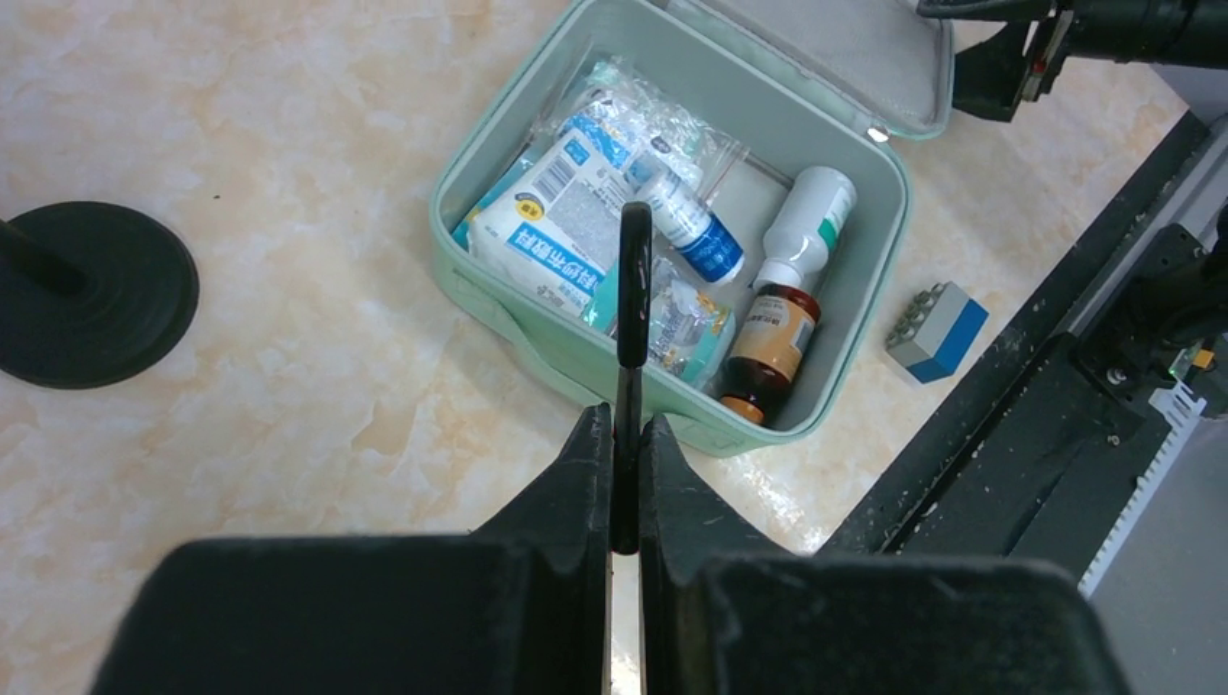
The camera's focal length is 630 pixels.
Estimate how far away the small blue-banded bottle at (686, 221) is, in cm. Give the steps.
Physical size: about 8.7 cm
Edges: (649, 180), (734, 276)
Size in pixels = sqrt((734 - 649)^2 + (276 - 180)^2) = 128 px
Distance from the camera = focal length * physical size / size in pixels = 630 * 8.7 / 128 = 42.8 cm
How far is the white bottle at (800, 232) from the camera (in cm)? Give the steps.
Physical size: about 4.4 cm
Edges: (775, 218), (833, 250)
Size in pixels = sqrt((833 - 775)^2 + (250 - 218)^2) = 66 px
Distance from the camera = focal length * physical size / size in pixels = 630 * 4.4 / 66 = 42.0 cm
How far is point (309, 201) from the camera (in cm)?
40.1
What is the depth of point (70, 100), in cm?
38.3
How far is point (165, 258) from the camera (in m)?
0.36
